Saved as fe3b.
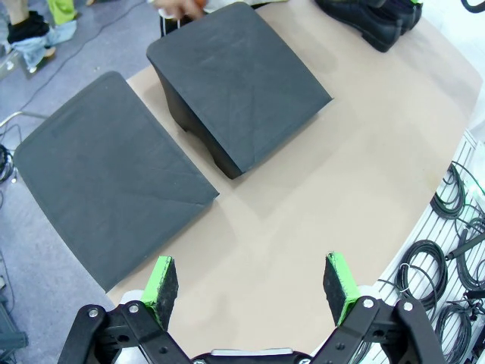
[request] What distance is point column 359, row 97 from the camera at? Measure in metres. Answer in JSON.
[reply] {"answer_m": 0.530}
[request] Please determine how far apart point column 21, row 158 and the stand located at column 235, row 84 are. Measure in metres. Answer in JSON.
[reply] {"answer_m": 0.347}
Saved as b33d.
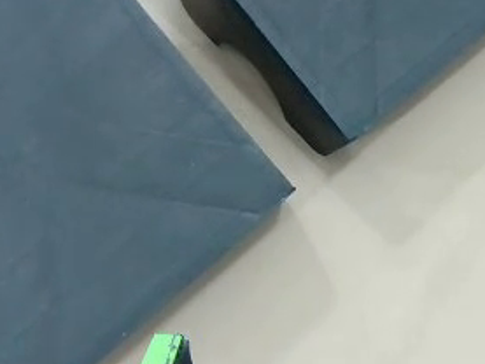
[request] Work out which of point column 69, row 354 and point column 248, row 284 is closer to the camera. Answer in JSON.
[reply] {"answer": "point column 69, row 354"}
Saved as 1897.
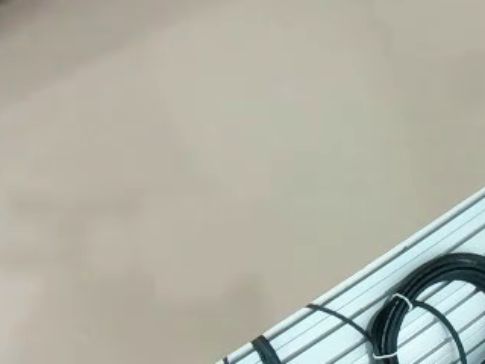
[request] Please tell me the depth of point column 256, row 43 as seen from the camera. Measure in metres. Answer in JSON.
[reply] {"answer_m": 0.367}
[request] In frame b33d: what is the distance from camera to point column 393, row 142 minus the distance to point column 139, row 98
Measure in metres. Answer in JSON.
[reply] {"answer_m": 0.072}
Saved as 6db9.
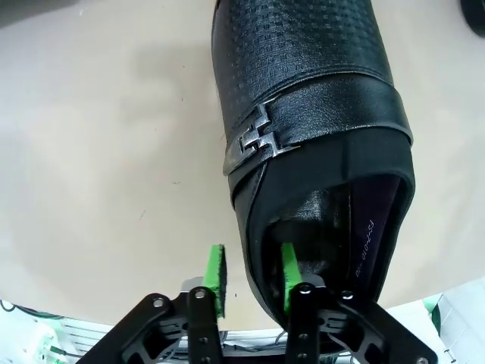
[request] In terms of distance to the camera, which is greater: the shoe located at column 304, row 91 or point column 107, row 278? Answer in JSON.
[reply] {"answer": "point column 107, row 278"}
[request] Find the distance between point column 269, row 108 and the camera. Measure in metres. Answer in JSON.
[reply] {"answer_m": 0.100}
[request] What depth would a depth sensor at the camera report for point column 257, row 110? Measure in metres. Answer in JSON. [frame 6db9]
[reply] {"answer_m": 0.102}
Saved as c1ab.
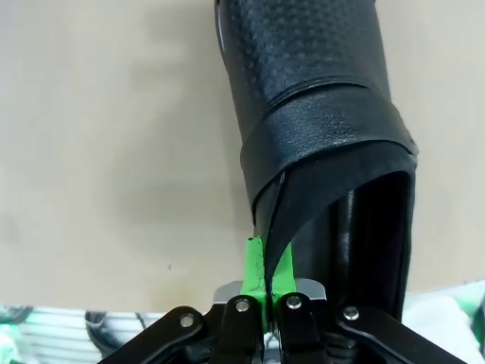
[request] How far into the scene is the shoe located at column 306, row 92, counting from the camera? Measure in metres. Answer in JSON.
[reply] {"answer_m": 0.121}
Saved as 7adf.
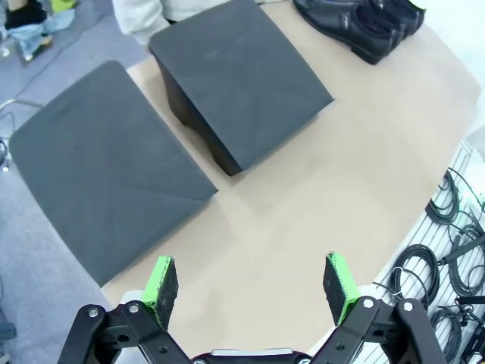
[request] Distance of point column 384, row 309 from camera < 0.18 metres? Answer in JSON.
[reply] {"answer": true}
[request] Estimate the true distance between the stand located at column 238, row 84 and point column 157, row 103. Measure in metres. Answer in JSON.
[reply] {"answer_m": 0.161}
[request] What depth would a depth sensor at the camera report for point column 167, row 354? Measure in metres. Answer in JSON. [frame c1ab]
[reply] {"answer_m": 0.090}
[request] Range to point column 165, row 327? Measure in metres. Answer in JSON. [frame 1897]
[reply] {"answer_m": 0.372}
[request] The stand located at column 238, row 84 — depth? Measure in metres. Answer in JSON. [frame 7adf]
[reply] {"answer_m": 0.399}
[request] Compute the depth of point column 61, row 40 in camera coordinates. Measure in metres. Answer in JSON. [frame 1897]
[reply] {"answer_m": 0.350}
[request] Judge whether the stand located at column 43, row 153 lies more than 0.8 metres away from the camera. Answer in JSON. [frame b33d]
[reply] {"answer": false}
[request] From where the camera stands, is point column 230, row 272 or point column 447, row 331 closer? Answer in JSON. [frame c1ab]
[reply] {"answer": "point column 230, row 272"}
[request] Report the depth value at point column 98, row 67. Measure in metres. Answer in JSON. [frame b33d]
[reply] {"answer_m": 0.374}
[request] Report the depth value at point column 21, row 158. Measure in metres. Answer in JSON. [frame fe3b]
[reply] {"answer_m": 0.303}
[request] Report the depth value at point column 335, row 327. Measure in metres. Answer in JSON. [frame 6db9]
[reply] {"answer_m": 0.097}
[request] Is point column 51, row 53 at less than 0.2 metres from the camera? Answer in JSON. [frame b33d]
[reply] {"answer": false}
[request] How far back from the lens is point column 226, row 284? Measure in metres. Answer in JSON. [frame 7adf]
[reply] {"answer_m": 0.397}
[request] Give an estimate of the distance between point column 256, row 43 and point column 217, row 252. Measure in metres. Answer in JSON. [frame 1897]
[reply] {"answer_m": 0.145}
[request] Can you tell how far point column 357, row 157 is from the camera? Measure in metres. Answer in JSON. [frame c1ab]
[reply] {"answer_m": 0.108}
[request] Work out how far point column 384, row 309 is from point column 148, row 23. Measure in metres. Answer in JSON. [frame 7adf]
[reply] {"answer_m": 0.629}
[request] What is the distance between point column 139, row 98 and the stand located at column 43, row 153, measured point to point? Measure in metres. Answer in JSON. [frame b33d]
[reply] {"answer_m": 0.066}
